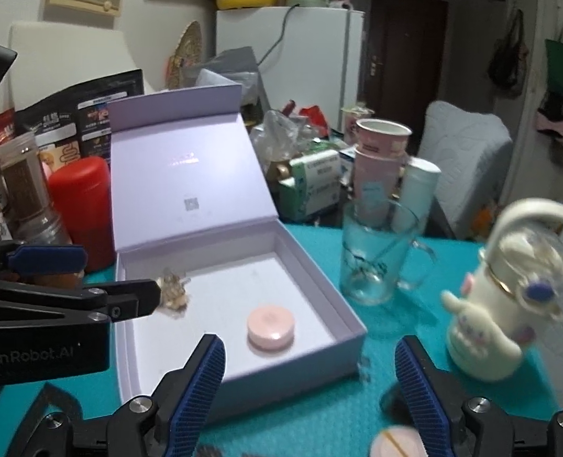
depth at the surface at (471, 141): 66.3 cm.
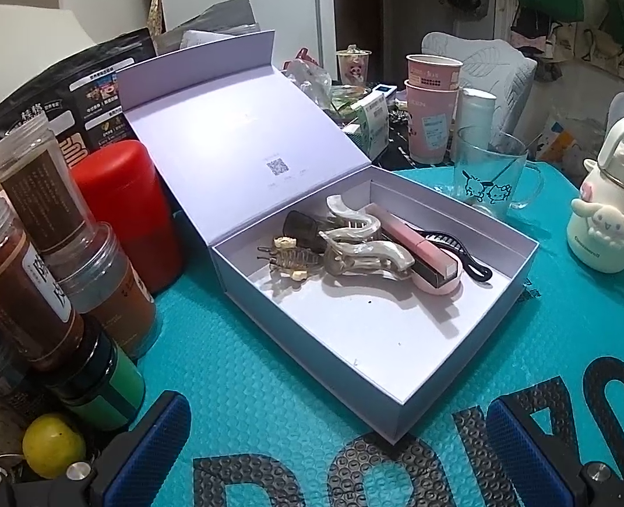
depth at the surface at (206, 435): 23.9 cm.
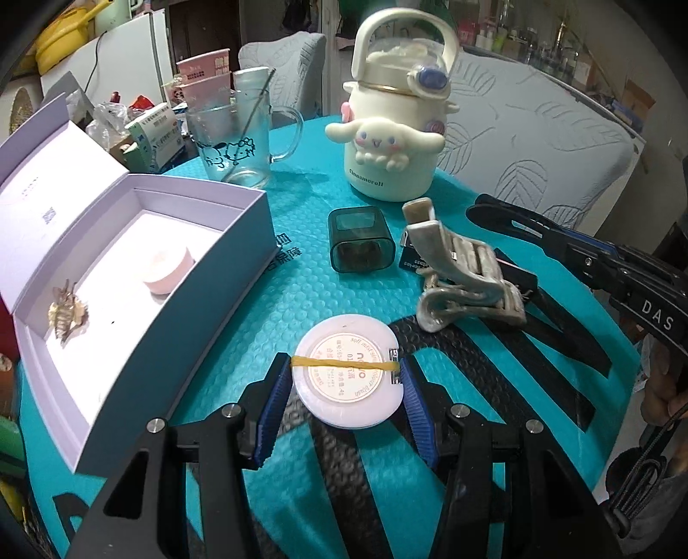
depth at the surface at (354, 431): 13.6 cm.
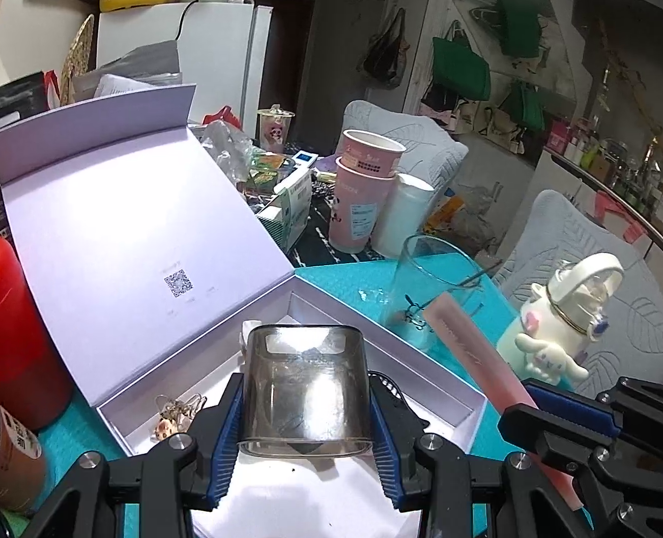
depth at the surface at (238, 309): 25.4 cm.
